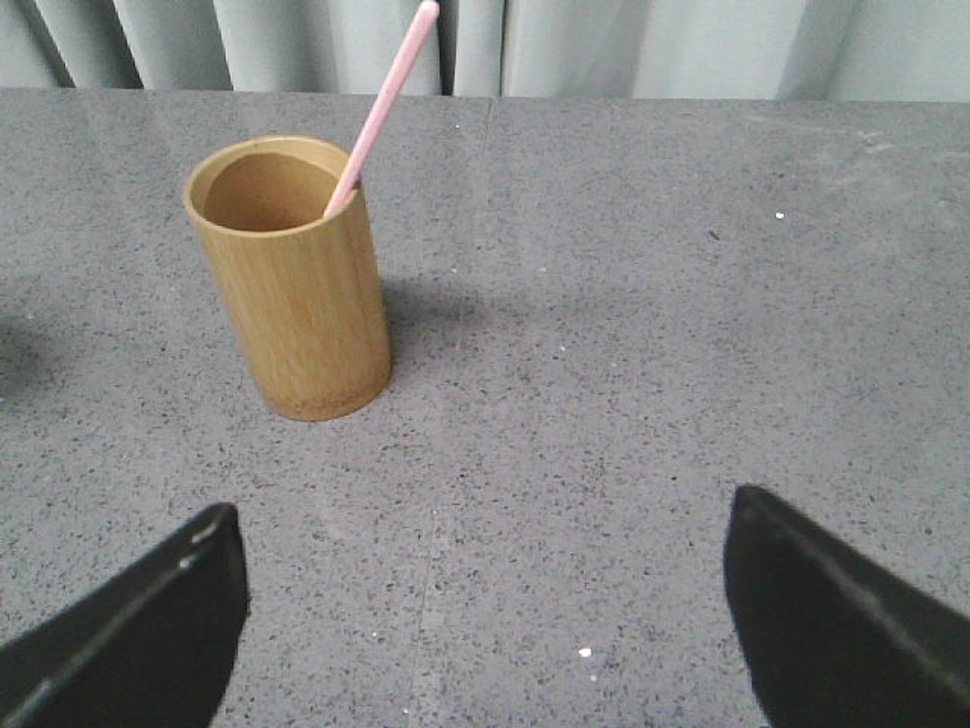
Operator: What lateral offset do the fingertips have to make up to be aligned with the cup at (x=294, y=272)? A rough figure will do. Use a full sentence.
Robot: The lateral shift required before the jaws line up with the cup at (x=294, y=272) is 9 cm to the left.
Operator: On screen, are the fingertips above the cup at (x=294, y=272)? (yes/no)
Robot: No.
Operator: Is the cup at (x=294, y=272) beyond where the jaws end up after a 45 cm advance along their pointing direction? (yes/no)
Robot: no
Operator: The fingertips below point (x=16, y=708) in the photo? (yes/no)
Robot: No.
